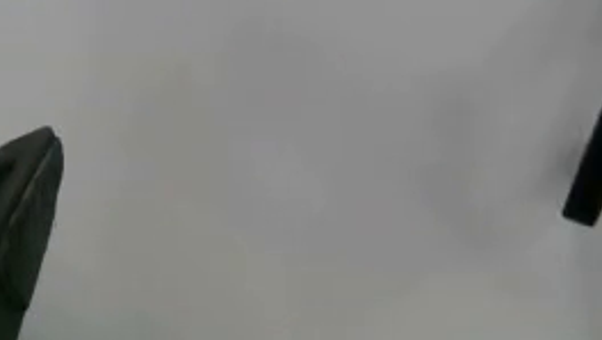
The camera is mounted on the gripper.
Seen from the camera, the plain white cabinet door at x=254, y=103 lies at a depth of 30.5 cm.
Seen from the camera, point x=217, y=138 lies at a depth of 32.6 cm.
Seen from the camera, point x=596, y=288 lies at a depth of 27.5 cm.
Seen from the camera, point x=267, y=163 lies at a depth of 31.9 cm.
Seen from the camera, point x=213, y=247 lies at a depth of 36.8 cm.
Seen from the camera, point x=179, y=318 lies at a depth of 41.3 cm.
